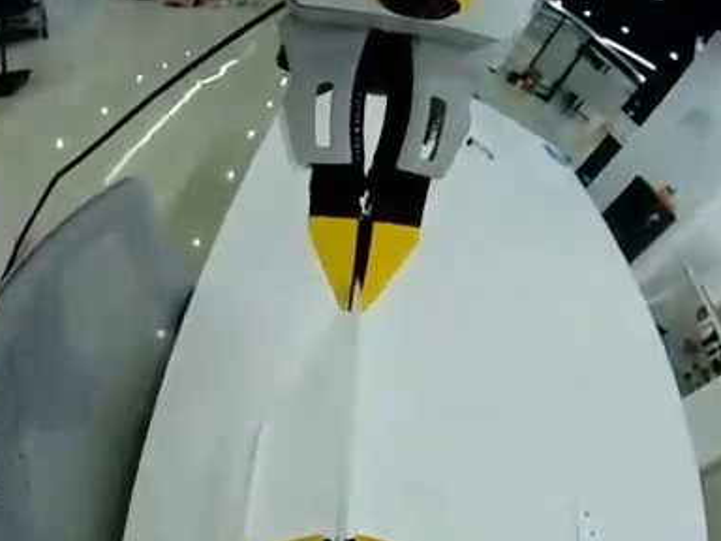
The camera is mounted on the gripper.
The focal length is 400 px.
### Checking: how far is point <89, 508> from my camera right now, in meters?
0.236

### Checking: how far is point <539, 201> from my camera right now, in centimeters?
109.9

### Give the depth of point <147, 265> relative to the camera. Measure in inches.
14.8

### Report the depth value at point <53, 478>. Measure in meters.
0.213

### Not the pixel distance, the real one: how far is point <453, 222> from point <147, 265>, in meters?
0.579

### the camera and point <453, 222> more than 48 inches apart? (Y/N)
N

